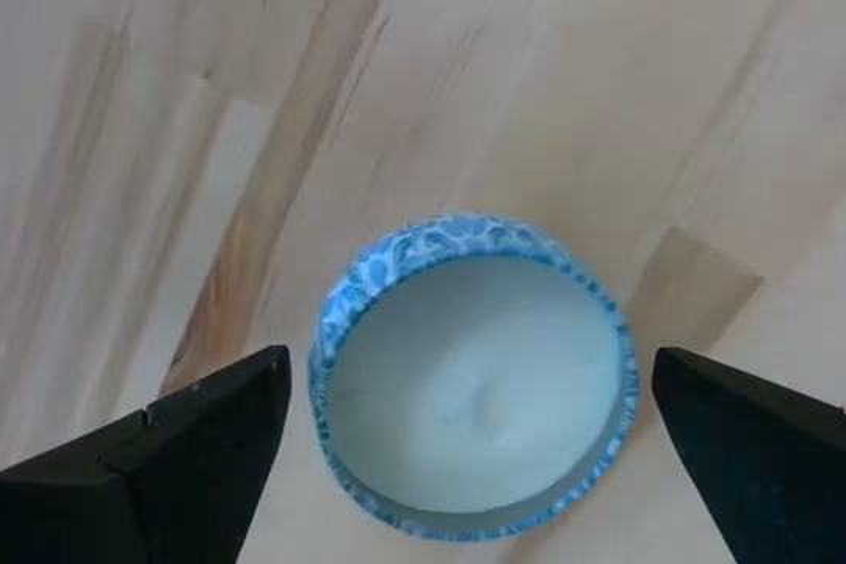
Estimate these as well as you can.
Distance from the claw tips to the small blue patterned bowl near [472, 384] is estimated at 0.5 cm.
